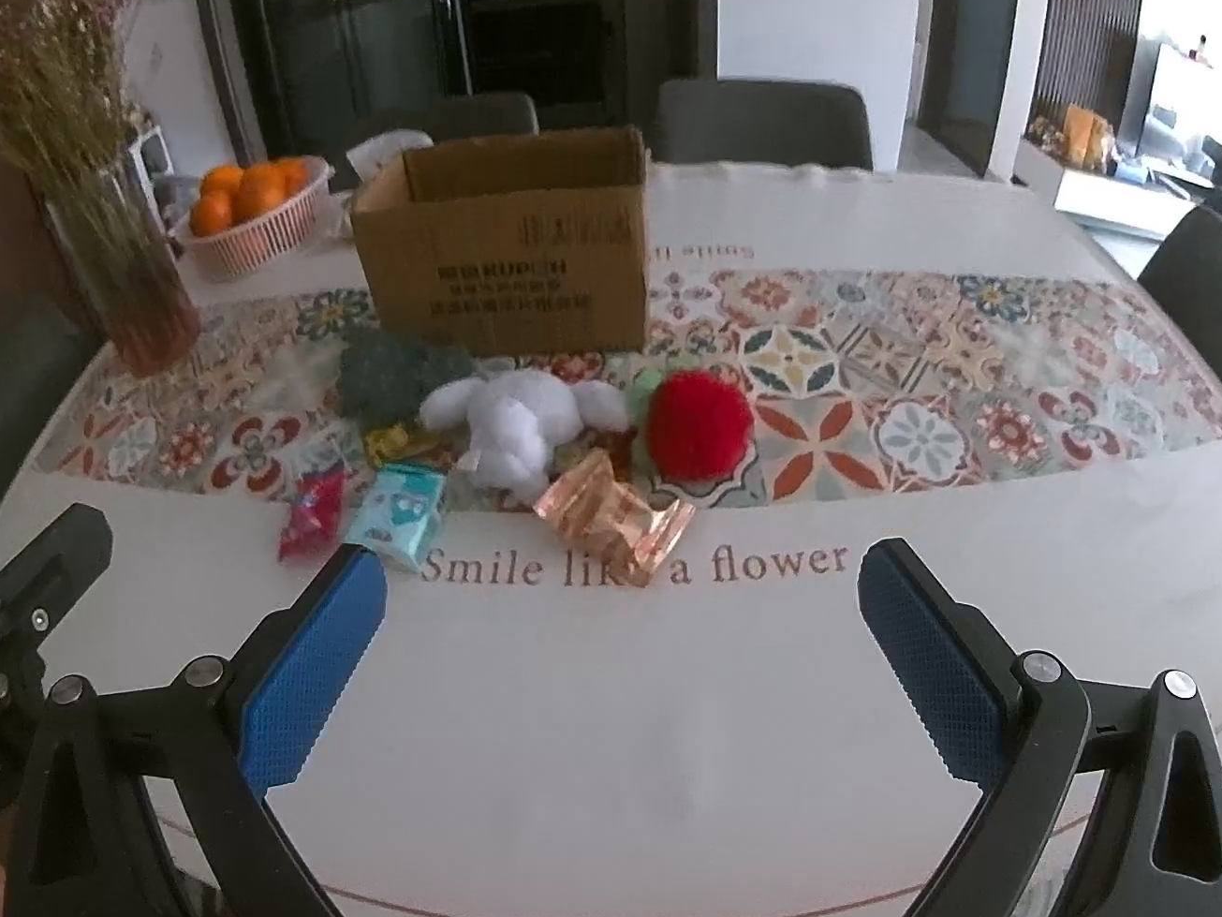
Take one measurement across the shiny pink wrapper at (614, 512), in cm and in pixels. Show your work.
True span ≈ 8.4 cm
Opposite edges: (563, 473), (669, 555)
Span in pixels = √((669 - 563)² + (555 - 473)²) = 134 px
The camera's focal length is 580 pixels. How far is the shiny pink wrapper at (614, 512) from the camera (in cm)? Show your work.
Depth = focal length × true span / span in pixels = 580 × 8.4 / 134 = 36.4 cm
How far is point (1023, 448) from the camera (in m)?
0.39
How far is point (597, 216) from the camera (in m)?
0.40
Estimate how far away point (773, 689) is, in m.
0.28
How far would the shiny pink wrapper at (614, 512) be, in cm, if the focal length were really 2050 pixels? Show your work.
Depth = focal length × true span / span in pixels = 2050 × 8.4 / 134 = 128.5 cm
